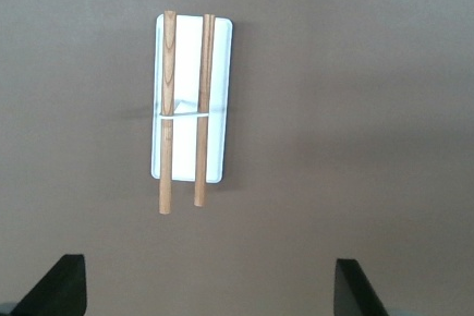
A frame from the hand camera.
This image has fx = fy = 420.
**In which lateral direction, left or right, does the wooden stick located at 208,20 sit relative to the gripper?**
left

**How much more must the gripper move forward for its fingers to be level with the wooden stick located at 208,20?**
33.9 centimetres

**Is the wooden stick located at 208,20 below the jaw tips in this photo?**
no

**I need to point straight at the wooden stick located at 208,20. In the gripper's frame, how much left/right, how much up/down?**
left: 2.4 centimetres and up: 15.1 centimetres

